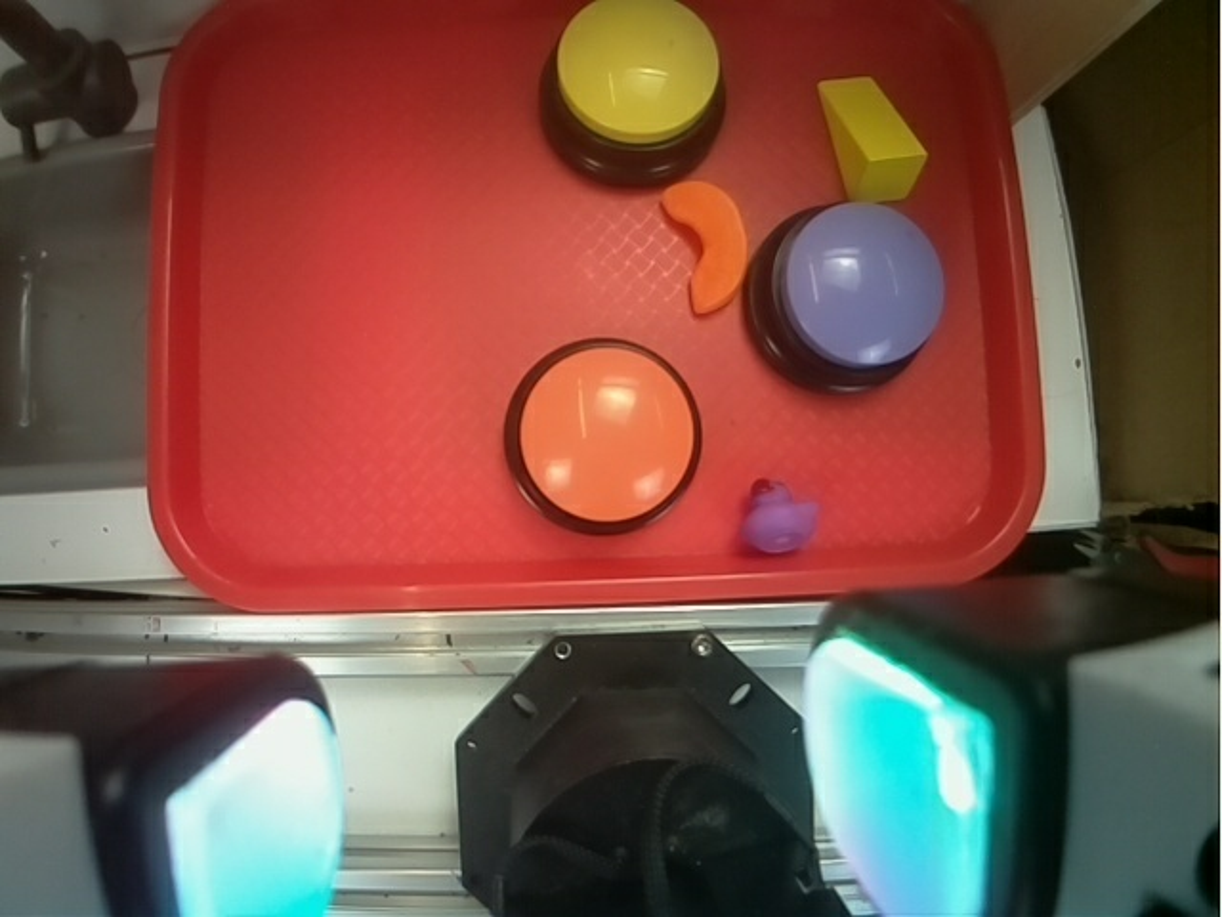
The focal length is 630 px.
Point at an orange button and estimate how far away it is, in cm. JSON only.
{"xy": [602, 436], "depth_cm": 25.7}
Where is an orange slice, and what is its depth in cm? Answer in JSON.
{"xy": [716, 245], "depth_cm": 28.5}
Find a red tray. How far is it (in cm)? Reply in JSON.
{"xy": [342, 383], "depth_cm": 28.7}
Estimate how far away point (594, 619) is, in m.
0.283
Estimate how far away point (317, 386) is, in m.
0.287
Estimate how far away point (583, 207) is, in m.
0.294
